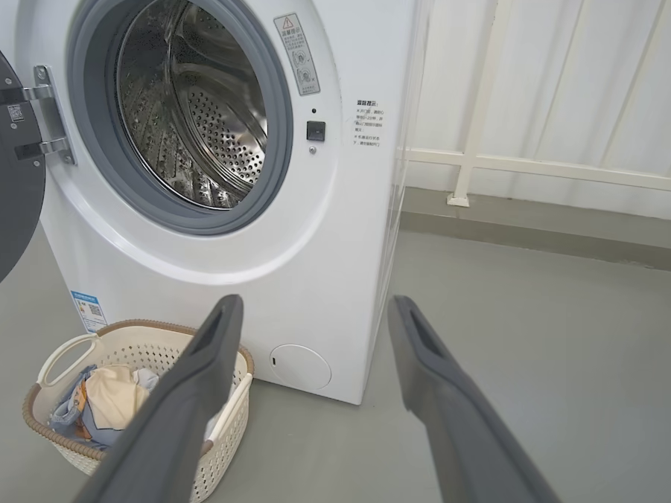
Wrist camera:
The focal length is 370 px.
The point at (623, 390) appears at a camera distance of 690 millimeters.
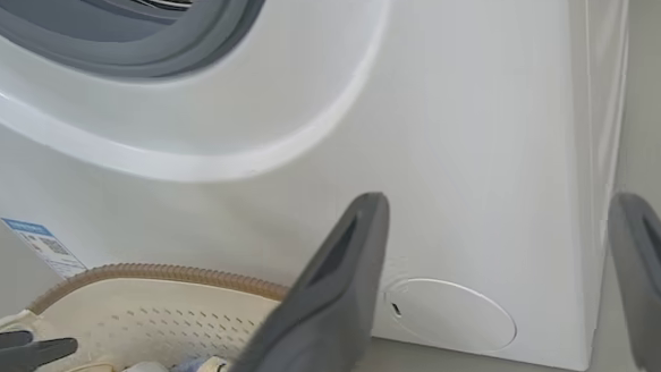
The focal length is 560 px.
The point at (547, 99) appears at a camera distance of 237 millimeters.
